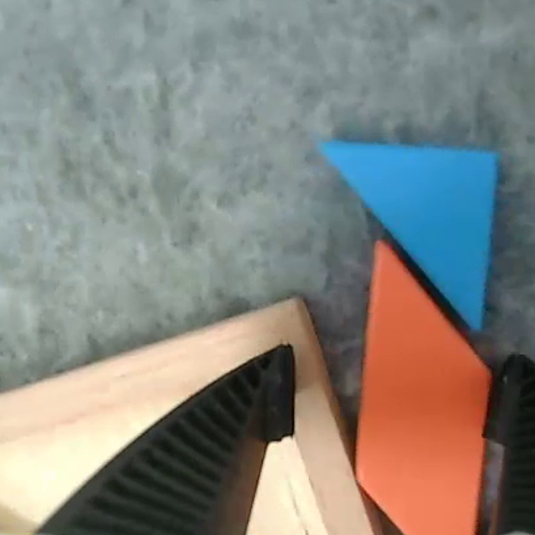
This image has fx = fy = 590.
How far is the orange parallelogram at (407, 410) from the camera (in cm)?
11.9
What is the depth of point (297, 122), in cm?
11.9
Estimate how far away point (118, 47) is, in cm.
12.5
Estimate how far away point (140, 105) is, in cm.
12.6
